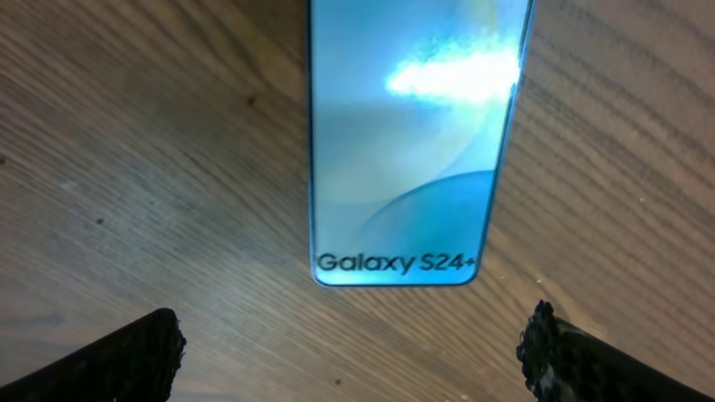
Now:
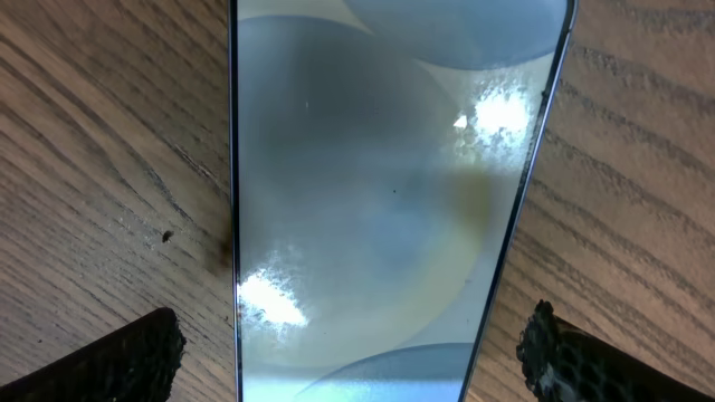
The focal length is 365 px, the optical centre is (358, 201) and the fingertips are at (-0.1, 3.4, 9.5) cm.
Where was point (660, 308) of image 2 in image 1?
[639, 140]
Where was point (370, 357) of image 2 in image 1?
[413, 190]
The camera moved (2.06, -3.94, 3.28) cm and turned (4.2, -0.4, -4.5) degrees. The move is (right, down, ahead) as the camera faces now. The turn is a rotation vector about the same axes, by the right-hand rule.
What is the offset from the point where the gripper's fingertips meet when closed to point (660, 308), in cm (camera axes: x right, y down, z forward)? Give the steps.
In image 1: (639, 140)
Lens distortion: small
Corrected for the turn = (639, 140) rotated by (-4.2, 0.4, 4.5) degrees = (644, 189)
Disparity in y = 189 - 308 = -119 px
Pixels from centre = 189 - 201 = -12 px
Depth = (focal length * move down - pixels from centre * move ahead) / disparity = (365 * (-3.94) - (-12) * 3.28) / (-119) = (-1438.1 - (-39.36)) / (-119) = -1398.74 / (-119) = 11.8 cm
Right of the camera = (x - centre x) * depth / focal length = (660 - 358) * 11.8 / 365 = 9.8 cm
Down from the camera = (y - centre y) * depth / focal length = (308 - 201) * 11.8 / 365 = 3.5 cm
Offset = (right, down, depth) - fingertips = (9.8, 3.5, 11.8) - (-0.1, 3.4, 9.5) = (9.9, 0.1, 2.3) cm
Between the fingers? no
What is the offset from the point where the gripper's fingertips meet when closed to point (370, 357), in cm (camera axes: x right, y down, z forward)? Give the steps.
In image 1: (413, 190)
Lens distortion: small
Corrected for the turn = (413, 190) rotated by (-4.2, 0.4, 4.5) degrees = (415, 221)
Disparity in y = 221 - 357 = -136 px
Pixels from centre = 221 - 201 = 20 px
Depth = (focal length * move down - pixels from centre * move ahead) / disparity = (365 * (-3.94) - 20 * 3.28) / (-136) = (-1438.1 - 65.6) / (-136) = -1503.7 / (-136) = 11.1 cm
Right of the camera = (x - centre x) * depth / focal length = (370 - 358) * 11.1 / 365 = 0.4 cm
Down from the camera = (y - centre y) * depth / focal length = (357 - 201) * 11.1 / 365 = 4.7 cm
Offset = (right, down, depth) - fingertips = (0.4, 4.7, 11.1) - (-0.1, 3.4, 9.5) = (0.5, 1.3, 1.6) cm
Between the fingers? no
